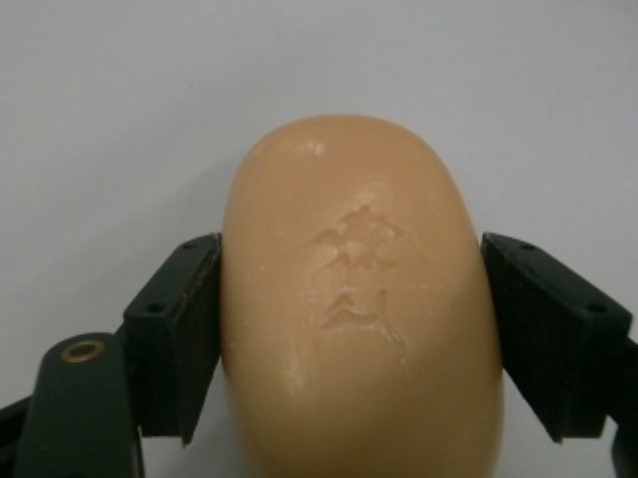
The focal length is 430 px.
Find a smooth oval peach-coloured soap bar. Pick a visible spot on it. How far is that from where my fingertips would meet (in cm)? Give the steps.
Where the fingertips would meet: at (344, 267), depth ~ 11.4 cm
Smooth oval peach-coloured soap bar: at (361, 355), depth ~ 7.5 cm
Ahead = object depth - fingertip depth = 7.5 - 11.4 = -3.9 cm
Right of the fingertips ~ 0.0 cm
Down from the fingertips ~ 1.3 cm
Distance = sqrt(ahead**2 + right**2 + down**2) = sqrt((-3.9)**2 + 0.0**2 + 1.3**2) = 4.1 cm
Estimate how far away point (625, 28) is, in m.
0.18
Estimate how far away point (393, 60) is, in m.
0.17
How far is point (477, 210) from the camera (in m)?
0.14
